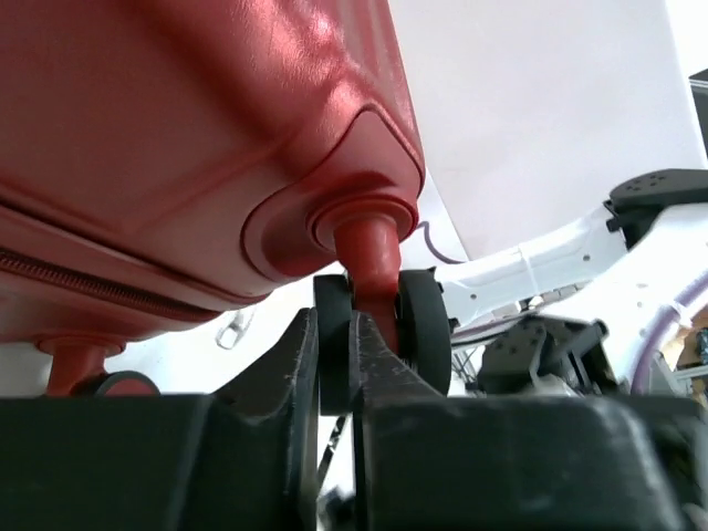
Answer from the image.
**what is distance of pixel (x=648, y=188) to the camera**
about 398 millimetres

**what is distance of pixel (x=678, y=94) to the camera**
about 605 millimetres

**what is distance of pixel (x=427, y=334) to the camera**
about 141 millimetres

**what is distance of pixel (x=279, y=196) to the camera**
about 134 millimetres

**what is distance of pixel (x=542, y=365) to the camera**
about 253 millimetres

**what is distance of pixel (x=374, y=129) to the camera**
about 130 millimetres

